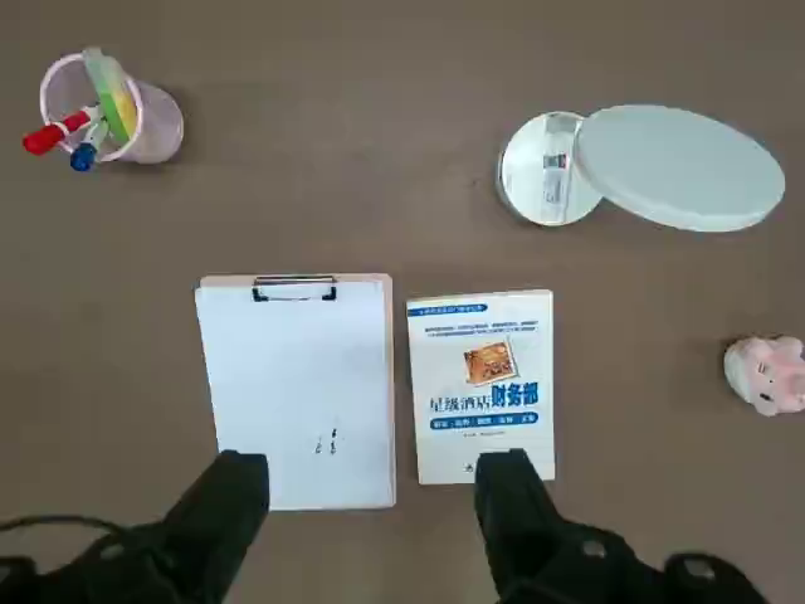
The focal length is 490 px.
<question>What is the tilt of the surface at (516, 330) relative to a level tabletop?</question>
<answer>2 deg</answer>
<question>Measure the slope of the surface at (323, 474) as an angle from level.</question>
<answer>1 deg</answer>
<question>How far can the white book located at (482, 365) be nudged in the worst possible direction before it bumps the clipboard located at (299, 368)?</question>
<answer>2 cm</answer>
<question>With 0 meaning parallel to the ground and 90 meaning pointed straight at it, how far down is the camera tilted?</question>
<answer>77 deg</answer>
